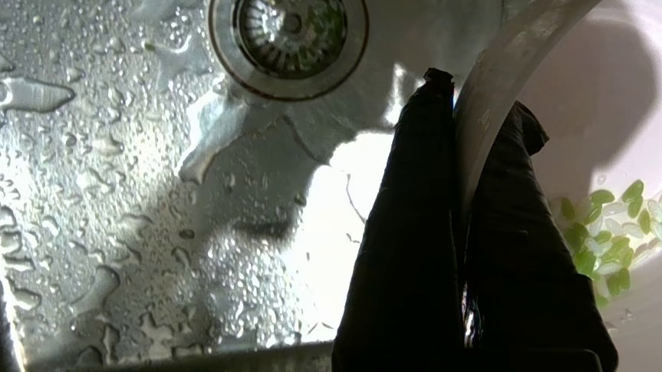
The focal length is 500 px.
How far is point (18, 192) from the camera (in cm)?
37.0
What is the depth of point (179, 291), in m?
0.406
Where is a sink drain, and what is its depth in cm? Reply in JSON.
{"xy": [286, 3], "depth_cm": 37.3}
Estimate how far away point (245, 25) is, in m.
0.372
